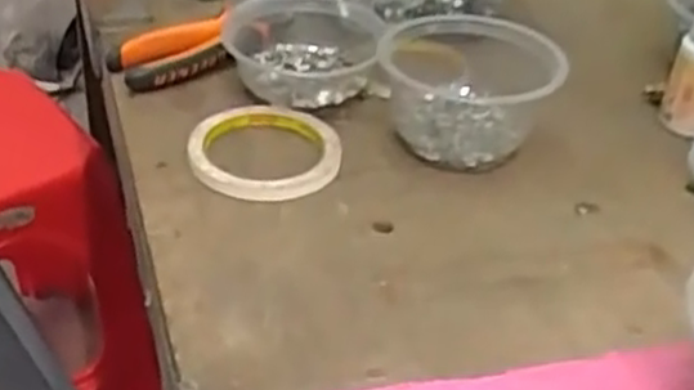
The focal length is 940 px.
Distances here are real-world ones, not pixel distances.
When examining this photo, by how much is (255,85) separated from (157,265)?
0.568ft

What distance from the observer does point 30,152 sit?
41.77 inches

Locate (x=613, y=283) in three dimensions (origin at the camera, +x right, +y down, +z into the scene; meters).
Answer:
(0.146, 0.050, 0.538)

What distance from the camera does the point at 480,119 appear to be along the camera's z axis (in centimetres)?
64.1

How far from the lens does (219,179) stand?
58.0 cm

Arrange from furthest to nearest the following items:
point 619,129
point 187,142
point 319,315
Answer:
point 619,129 > point 187,142 > point 319,315

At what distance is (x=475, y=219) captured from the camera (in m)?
0.573

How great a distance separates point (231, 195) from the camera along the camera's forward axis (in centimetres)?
57.8

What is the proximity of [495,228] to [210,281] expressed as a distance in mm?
172

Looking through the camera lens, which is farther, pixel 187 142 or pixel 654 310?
pixel 187 142

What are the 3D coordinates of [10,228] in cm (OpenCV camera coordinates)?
(-36.7, 3.6, 99.6)

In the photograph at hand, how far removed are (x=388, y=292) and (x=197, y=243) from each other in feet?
0.378

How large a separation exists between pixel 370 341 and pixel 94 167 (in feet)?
2.240

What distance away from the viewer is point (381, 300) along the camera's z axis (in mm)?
510

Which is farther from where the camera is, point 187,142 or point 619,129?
point 619,129

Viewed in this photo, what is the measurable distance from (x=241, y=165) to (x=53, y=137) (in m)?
0.558

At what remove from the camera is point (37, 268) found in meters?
1.360

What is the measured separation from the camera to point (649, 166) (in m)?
0.641

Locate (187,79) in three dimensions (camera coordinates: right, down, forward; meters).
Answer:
(-0.114, -0.082, 0.670)

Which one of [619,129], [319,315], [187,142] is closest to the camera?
[319,315]

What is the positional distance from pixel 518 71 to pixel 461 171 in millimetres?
100

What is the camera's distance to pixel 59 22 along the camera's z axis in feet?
5.256
